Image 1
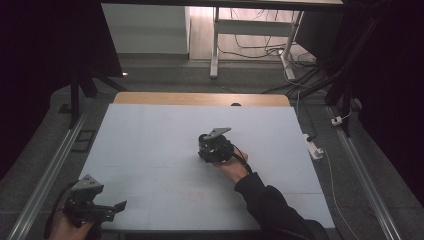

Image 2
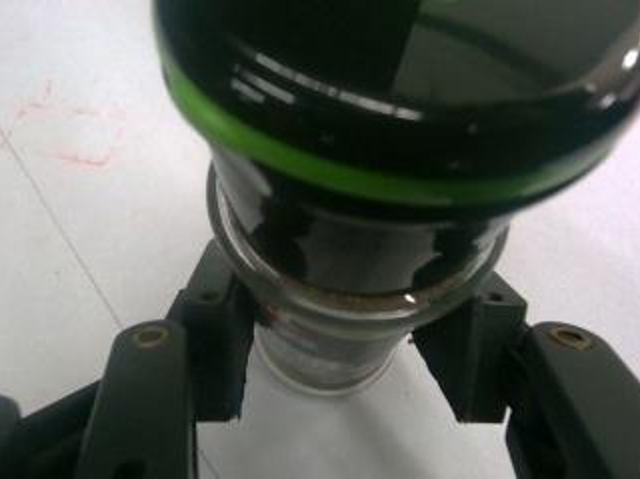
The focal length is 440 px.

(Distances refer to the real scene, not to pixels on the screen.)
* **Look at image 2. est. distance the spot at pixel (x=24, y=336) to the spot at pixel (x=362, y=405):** 100mm
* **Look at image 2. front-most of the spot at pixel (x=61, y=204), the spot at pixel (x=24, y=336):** the spot at pixel (x=24, y=336)
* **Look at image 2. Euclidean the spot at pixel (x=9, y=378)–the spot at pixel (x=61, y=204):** 58mm
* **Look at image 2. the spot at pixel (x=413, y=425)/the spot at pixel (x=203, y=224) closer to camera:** the spot at pixel (x=413, y=425)
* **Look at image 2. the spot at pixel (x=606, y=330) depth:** 135mm
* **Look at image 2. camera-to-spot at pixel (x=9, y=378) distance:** 117mm
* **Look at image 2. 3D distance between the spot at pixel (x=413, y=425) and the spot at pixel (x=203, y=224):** 88mm
